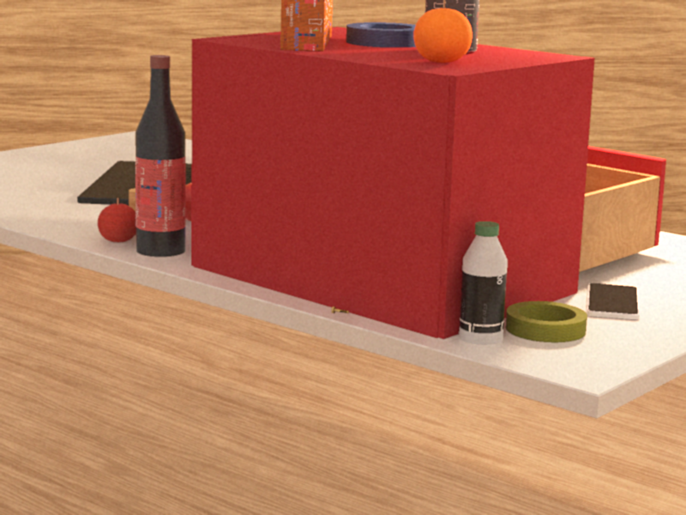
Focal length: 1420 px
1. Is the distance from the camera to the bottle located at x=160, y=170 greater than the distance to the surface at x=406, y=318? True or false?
true
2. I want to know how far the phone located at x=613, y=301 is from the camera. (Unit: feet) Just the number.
6.5
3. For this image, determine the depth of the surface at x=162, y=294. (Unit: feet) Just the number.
13.8
